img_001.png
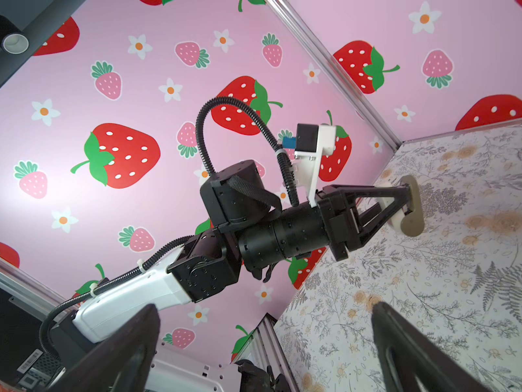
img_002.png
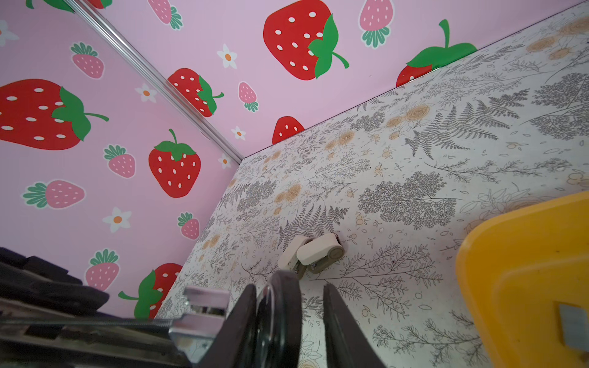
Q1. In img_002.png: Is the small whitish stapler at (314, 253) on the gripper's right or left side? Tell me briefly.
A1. That's right.

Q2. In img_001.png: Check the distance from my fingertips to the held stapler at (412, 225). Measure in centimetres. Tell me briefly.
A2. 23.7 cm in a straight line.

